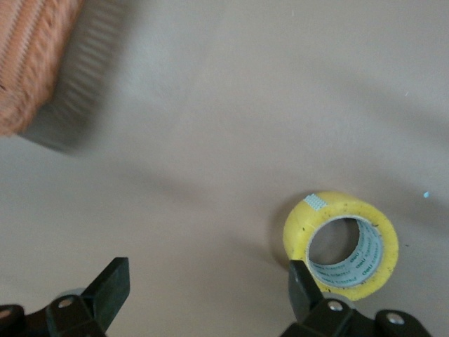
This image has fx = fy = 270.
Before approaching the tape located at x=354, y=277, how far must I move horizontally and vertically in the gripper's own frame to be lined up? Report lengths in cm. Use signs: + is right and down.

[15.2, 6.7]

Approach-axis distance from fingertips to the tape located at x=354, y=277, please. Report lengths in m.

0.130

